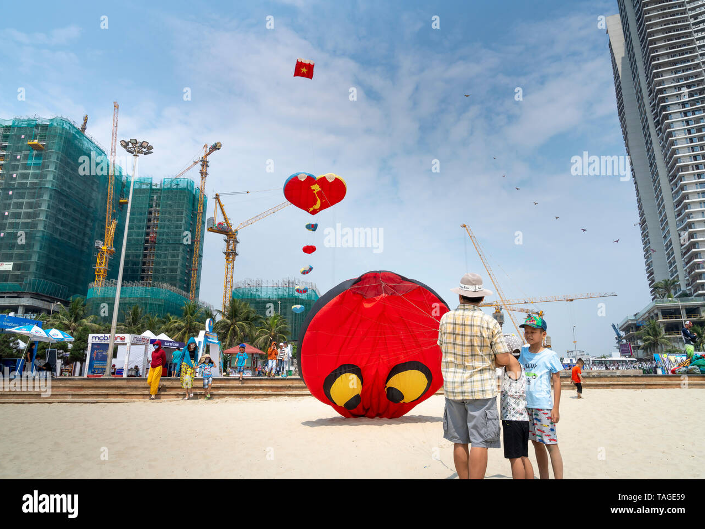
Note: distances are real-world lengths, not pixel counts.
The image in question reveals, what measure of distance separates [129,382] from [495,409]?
14.8m

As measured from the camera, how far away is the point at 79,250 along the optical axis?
236 ft

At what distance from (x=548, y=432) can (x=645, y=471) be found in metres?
2.00

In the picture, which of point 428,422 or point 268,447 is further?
point 428,422

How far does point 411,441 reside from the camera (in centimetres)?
655

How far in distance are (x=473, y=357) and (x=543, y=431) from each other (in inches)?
47.4

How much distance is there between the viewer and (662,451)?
5687mm

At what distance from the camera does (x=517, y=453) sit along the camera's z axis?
147 inches

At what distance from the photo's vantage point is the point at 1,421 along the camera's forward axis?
878cm

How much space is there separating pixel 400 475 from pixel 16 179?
85.6m

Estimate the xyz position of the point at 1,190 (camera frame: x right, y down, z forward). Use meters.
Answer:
(-58.11, -12.26, 65.77)

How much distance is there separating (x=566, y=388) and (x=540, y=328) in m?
14.9

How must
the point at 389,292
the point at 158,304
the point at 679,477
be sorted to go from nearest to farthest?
the point at 679,477 < the point at 389,292 < the point at 158,304

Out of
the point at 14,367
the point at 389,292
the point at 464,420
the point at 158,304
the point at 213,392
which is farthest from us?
the point at 158,304

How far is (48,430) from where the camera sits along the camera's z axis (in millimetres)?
7476

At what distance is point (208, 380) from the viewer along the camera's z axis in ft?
43.8

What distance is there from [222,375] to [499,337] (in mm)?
26339

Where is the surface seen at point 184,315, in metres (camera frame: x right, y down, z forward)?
(-19.95, 6.05, 47.00)

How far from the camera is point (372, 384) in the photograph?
850 centimetres

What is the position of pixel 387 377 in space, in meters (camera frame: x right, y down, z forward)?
(0.75, 2.41, 8.44)

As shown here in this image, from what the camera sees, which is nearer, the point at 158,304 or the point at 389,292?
the point at 389,292

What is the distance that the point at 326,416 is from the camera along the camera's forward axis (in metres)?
9.62
